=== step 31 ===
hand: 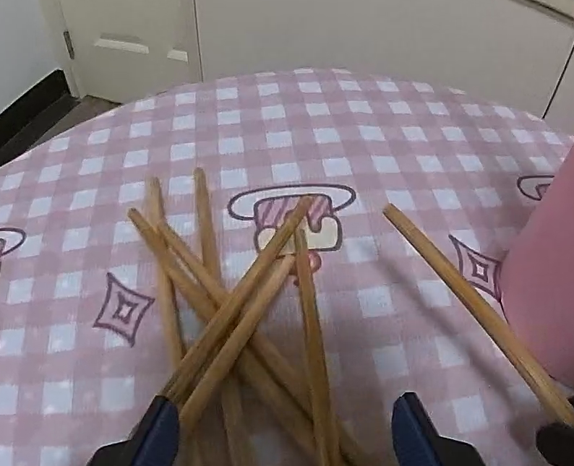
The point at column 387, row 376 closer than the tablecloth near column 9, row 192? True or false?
True.

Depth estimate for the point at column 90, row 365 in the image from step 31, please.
145 mm.

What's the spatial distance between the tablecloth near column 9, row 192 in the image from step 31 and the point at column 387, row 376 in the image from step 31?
203 mm.

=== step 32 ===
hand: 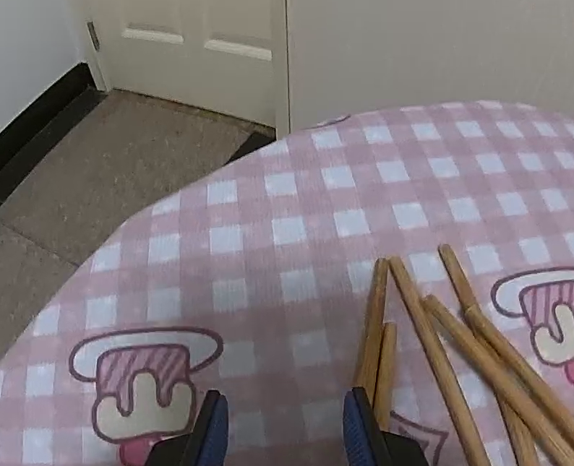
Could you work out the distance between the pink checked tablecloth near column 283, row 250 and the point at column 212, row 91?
1220 mm.

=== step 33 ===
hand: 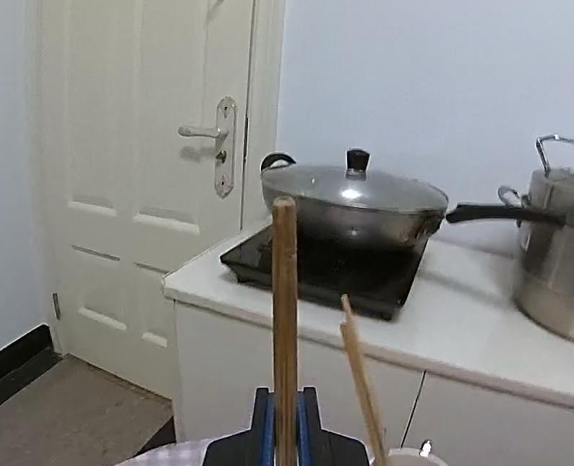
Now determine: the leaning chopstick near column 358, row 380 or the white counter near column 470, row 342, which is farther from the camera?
The white counter.

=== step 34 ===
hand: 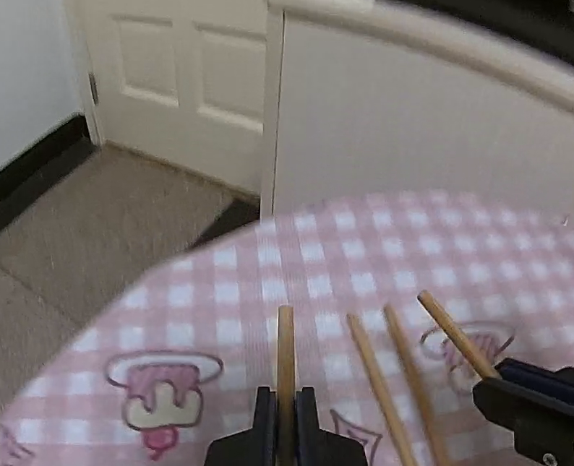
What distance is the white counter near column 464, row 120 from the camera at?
405 mm.

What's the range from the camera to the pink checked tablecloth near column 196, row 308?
219 mm.

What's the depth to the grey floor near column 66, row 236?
1215 mm.

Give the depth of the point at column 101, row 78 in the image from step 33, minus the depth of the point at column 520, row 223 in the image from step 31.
1019 mm.

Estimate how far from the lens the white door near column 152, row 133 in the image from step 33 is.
1194 mm.

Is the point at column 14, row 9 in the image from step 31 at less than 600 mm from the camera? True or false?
False.

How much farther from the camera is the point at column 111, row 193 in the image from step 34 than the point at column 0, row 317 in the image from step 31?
1200 mm.

